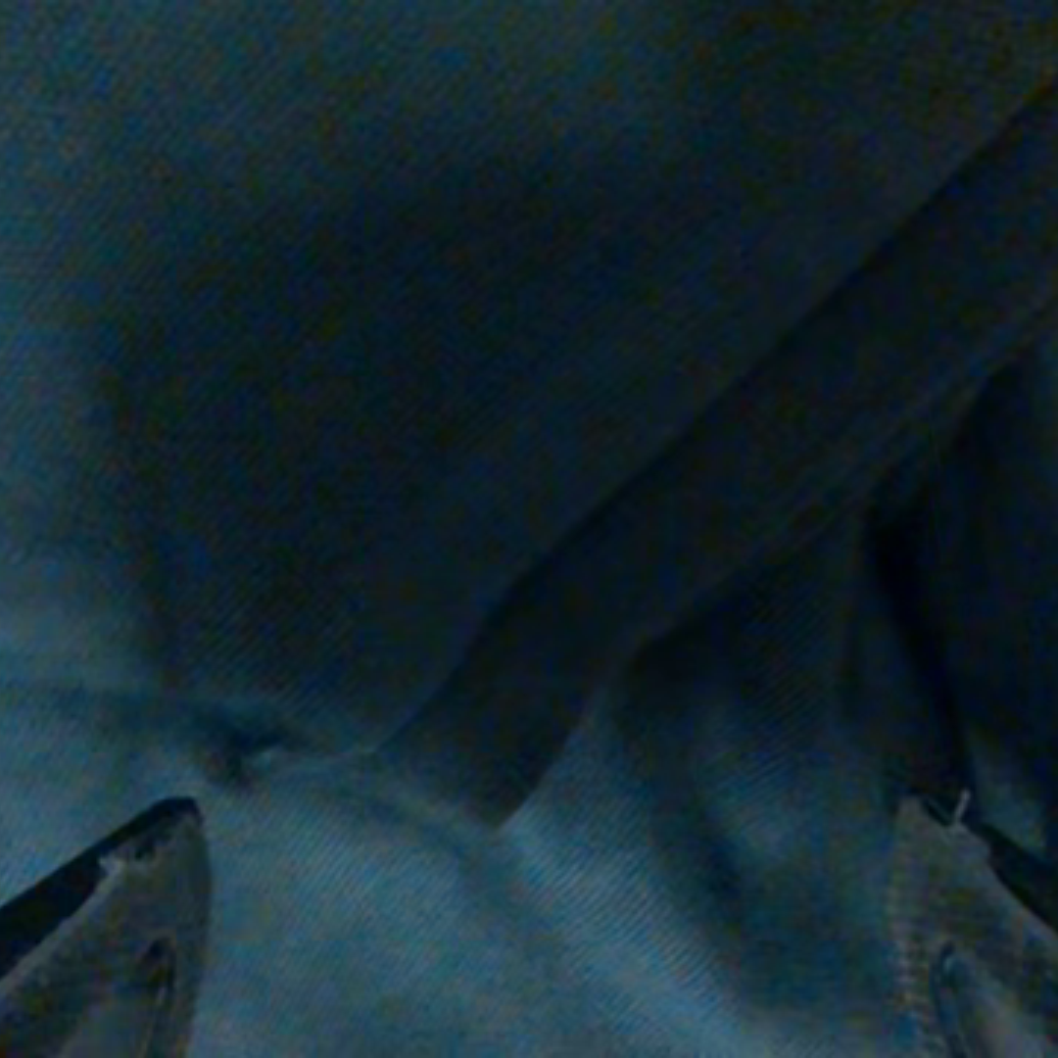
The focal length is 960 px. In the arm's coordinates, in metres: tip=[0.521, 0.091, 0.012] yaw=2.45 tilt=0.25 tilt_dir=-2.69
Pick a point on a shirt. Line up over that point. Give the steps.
Shirt: at (583, 589)
Going straight down, the gripper lands at: (527, 792)
Error right in the picture ≈ 0.007 m
Error up in the picture ≈ 0.025 m
Picture right, in the arm's axes = (cos(yaw), sin(yaw)) = (cos(2.45), sin(2.45)) = (-0.770, 0.638)
Picture up, in the arm's axes = (-sin(yaw), cos(yaw)) = (-0.638, -0.770)
Move = error right × picture right + error up × picture up = 0.007 × (-0.770, 0.638) + 0.025 × (-0.638, -0.770) = (-0.021, -0.015) m
New position = tip + move = (0.521, 0.091) + (-0.021, -0.015) = (0.500, 0.076) m
Length of the move = √((-0.021)² + (-0.015)²) = 0.026 m
Lined up before the move (within 0.02 m)? 0.026 ≥ 0.02, so no
